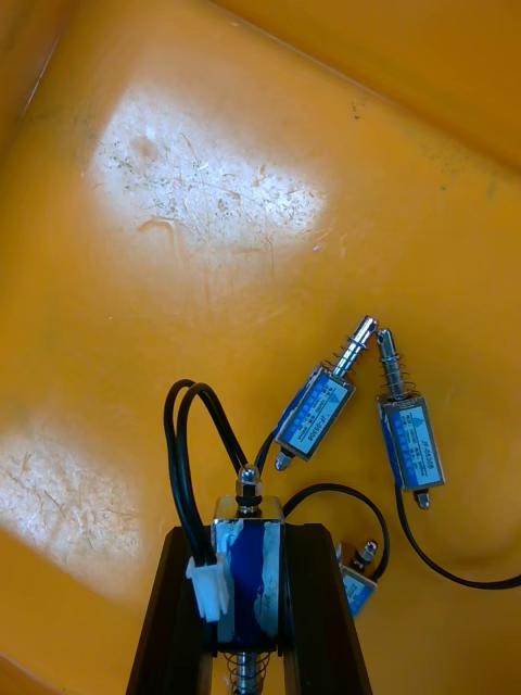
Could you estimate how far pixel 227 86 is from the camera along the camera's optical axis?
0.489ft

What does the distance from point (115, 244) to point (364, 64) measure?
0.10 meters

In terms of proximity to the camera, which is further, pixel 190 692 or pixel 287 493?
pixel 287 493

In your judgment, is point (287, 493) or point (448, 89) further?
point (287, 493)

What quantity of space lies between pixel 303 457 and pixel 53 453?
100 millimetres

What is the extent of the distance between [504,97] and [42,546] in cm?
22.8

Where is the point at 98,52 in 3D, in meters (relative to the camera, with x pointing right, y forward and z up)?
(-0.055, 0.154, 0.104)

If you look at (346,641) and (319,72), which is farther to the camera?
(319,72)

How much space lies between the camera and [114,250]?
159 millimetres

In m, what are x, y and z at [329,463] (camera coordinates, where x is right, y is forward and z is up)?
(0.029, 0.156, -0.046)

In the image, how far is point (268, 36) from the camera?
145 mm

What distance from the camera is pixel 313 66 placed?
14.4cm

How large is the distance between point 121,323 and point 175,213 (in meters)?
0.05

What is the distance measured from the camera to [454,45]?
0.11m

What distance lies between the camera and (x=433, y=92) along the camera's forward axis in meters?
0.13

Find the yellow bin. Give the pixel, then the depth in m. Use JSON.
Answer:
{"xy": [358, 218], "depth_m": 0.148}

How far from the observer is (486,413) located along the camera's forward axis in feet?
0.49

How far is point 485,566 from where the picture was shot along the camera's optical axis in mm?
153
